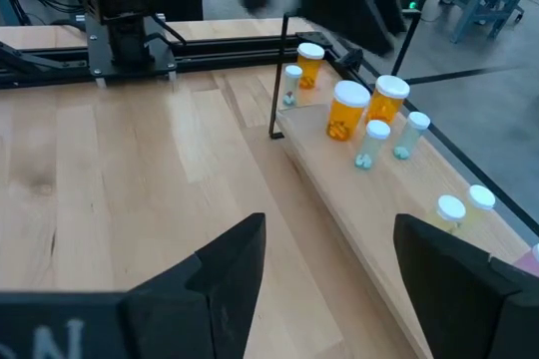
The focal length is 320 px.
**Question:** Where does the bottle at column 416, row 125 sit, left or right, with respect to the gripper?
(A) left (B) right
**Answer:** B

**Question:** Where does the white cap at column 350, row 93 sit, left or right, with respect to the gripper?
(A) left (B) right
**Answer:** B

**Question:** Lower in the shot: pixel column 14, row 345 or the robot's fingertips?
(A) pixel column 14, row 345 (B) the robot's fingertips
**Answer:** A

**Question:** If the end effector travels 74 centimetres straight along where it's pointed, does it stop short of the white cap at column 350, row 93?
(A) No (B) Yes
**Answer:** A

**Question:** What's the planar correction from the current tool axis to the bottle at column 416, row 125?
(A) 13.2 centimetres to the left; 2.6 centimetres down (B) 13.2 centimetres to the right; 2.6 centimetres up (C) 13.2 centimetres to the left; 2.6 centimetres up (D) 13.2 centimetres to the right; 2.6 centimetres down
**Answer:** D

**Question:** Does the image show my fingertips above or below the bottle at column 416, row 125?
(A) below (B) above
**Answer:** A

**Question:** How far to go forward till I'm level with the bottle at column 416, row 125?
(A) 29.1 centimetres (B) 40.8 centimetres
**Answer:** A

